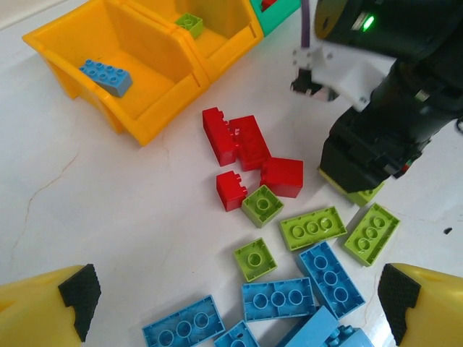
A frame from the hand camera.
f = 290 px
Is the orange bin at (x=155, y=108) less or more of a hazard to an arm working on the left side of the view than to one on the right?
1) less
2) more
2)
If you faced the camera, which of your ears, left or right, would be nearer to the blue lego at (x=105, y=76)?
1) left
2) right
2)
